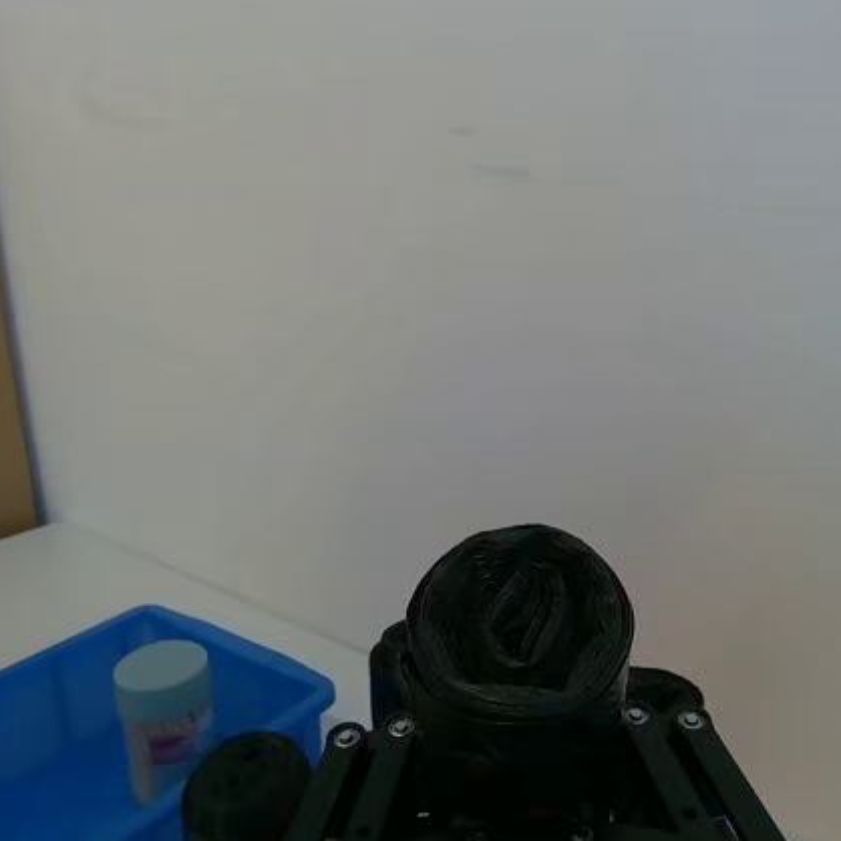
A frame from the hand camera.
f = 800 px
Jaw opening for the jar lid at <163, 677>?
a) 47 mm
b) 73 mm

a

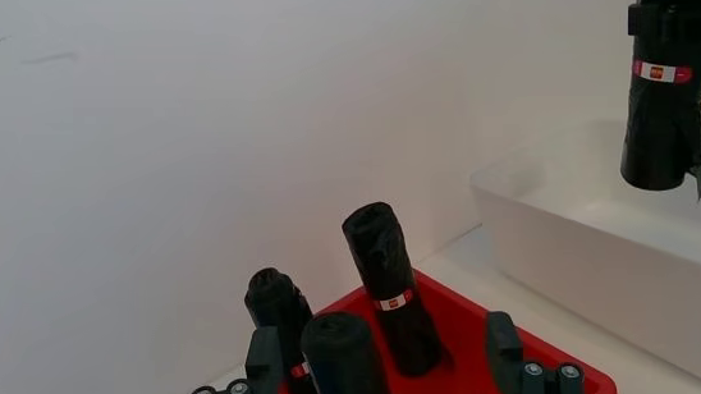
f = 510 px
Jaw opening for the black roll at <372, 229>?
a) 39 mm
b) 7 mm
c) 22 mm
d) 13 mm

a

